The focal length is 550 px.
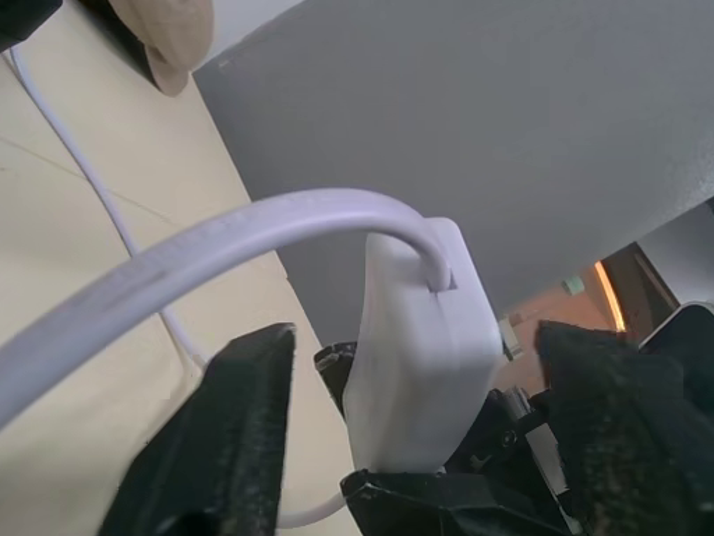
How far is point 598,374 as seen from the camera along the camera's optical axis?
3.03 inches

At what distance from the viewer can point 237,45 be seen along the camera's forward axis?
34.69 inches

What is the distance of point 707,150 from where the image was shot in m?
0.87

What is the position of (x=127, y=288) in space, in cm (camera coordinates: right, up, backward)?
(-2.6, -0.2, -6.2)

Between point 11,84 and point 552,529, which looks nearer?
point 552,529

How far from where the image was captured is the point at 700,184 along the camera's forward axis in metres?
0.88

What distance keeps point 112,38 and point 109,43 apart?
2.0cm

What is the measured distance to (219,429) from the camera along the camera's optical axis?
6.9 centimetres

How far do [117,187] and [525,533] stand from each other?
13.95 inches

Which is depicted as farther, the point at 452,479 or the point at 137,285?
the point at 452,479

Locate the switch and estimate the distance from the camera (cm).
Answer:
(420, 331), 8.6 cm

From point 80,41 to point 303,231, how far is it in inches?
19.74

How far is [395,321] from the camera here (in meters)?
0.09

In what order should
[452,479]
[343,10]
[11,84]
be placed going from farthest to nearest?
[343,10] > [11,84] > [452,479]

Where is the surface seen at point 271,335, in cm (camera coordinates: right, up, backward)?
(-1.5, -1.2, -9.7)

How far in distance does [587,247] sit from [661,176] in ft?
0.53

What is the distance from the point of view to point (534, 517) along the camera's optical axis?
0.12 m

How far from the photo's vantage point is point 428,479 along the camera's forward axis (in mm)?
106
